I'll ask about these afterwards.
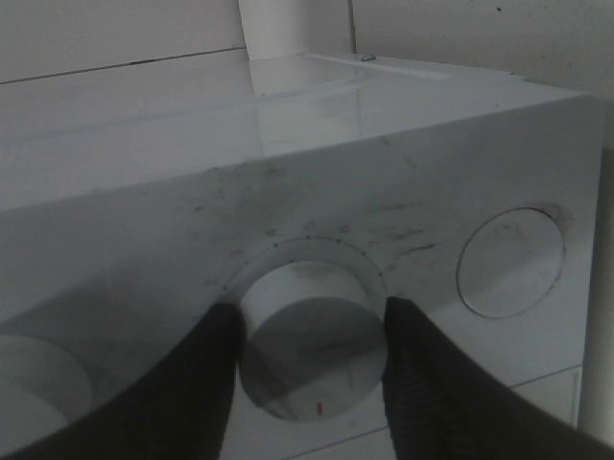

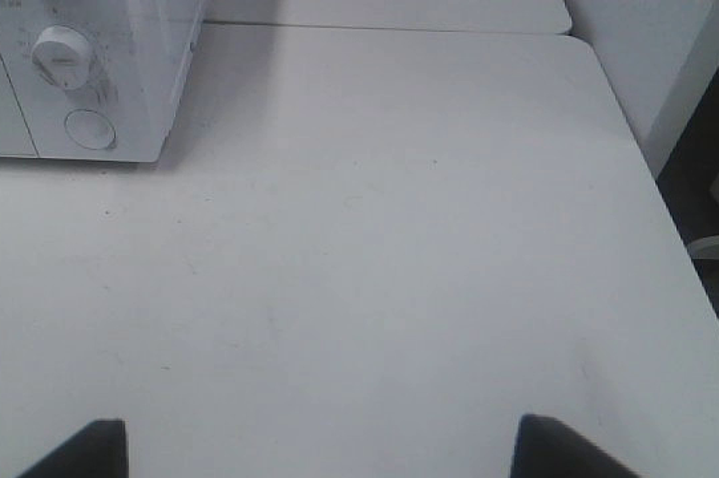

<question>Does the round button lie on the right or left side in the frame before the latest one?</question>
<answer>right</answer>
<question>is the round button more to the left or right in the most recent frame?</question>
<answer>left</answer>
